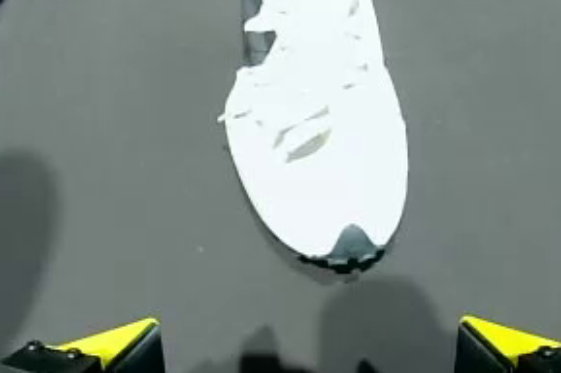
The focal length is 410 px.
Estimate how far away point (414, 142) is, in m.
0.28
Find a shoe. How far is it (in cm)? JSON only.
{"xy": [311, 119], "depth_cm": 21.5}
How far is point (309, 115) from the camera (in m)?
0.21
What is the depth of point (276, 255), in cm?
25.0
